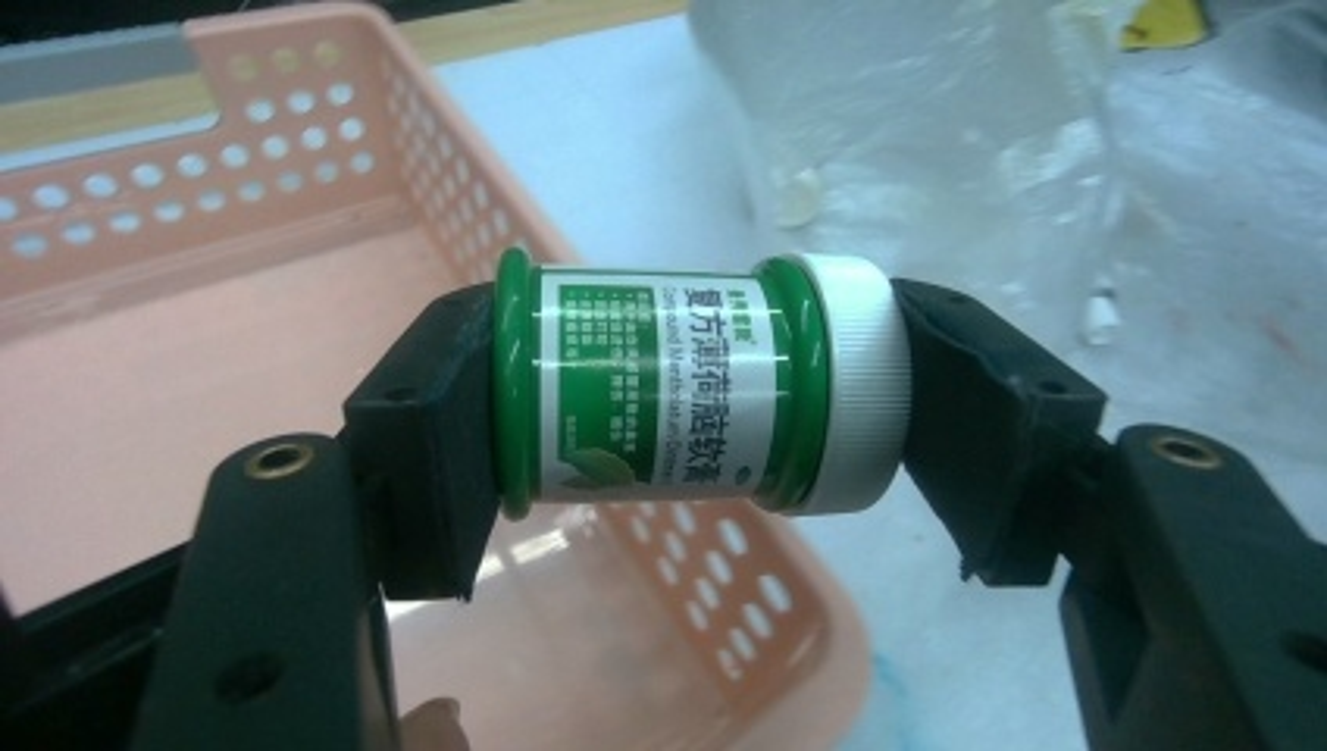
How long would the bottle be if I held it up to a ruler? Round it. approximately 5 centimeters
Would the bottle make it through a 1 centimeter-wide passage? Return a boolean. false
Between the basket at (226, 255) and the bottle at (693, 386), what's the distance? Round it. approximately 27 centimeters
